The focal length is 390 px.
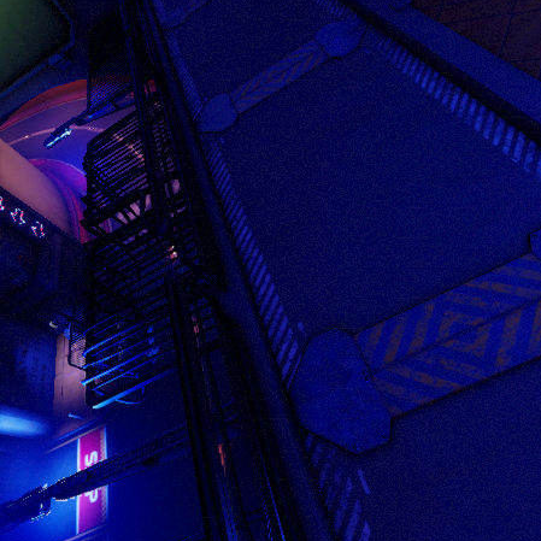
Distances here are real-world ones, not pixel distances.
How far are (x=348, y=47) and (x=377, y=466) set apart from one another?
18.7 ft

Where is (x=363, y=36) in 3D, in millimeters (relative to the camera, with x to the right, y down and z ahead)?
(1403, -3608, 5918)

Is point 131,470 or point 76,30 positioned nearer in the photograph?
point 131,470

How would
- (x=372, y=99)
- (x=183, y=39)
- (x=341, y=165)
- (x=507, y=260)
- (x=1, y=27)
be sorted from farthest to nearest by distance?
(x=1, y=27), (x=183, y=39), (x=372, y=99), (x=341, y=165), (x=507, y=260)

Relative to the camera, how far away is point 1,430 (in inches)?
747

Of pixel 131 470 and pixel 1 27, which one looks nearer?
pixel 131 470

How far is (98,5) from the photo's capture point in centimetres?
1256

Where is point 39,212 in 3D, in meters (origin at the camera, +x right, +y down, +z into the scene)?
(-15.95, -4.00, 25.14)

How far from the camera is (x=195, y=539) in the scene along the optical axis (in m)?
3.55

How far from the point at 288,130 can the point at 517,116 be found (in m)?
2.73

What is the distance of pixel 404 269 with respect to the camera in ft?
12.7

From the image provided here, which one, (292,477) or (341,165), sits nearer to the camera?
(292,477)

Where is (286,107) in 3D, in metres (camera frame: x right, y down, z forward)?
(0.22, -2.50, 5.84)

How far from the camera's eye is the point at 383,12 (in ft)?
19.0

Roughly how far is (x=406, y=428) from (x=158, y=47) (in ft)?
30.3

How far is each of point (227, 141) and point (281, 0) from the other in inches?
152

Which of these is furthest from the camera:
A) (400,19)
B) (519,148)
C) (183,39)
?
(183,39)

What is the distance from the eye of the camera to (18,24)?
38.4ft

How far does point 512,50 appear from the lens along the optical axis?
4529 millimetres

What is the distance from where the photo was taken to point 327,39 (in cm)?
625

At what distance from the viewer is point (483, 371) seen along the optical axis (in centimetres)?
319

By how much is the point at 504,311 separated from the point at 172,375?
741 inches

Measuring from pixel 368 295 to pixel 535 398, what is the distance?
1472mm
